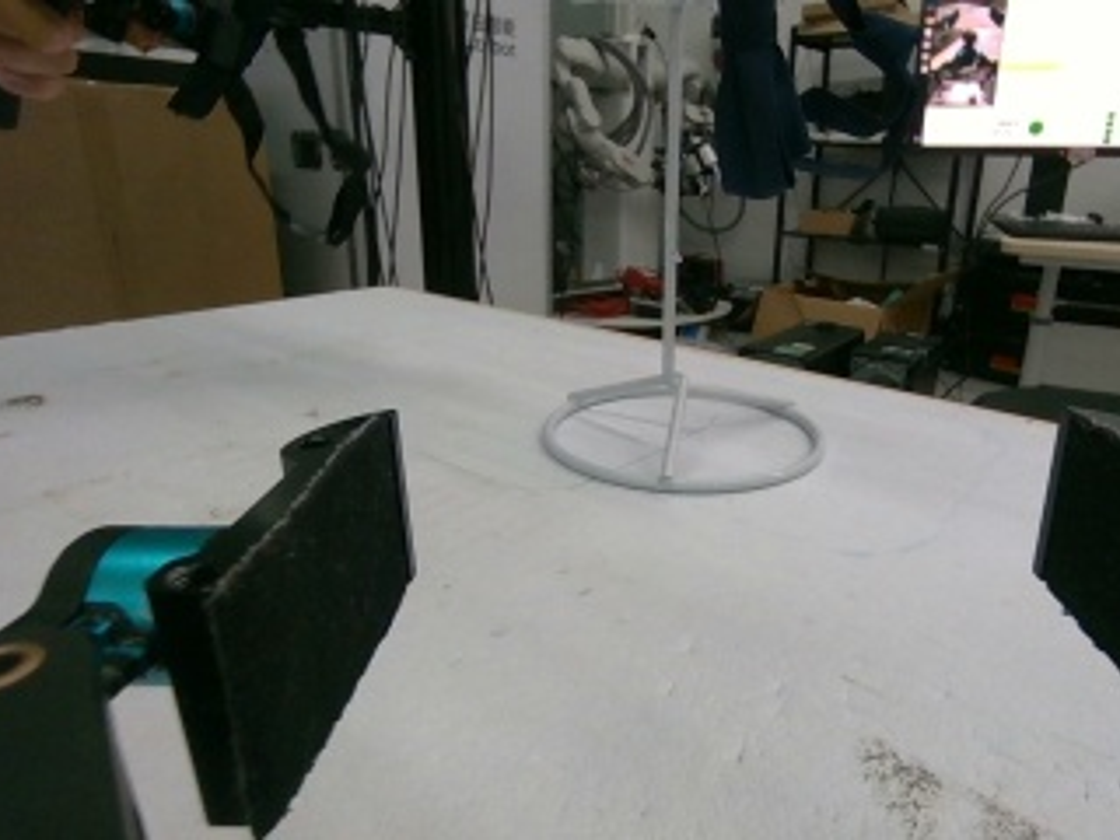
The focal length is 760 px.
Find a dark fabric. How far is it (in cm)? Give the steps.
Pixel: (761, 117)
Endpoints: (719, 99), (796, 99)
Size in pixels = 796 - 719 = 77 px
Real size ≈ 2.8 cm
Distance = focal length * real size / size in pixels = 760 * 2.8 / 77 = 27.6 cm
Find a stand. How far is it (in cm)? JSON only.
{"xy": [656, 481], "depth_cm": 32.3}
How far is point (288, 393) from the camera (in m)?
0.430
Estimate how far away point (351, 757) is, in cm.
17.6
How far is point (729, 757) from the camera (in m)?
0.180
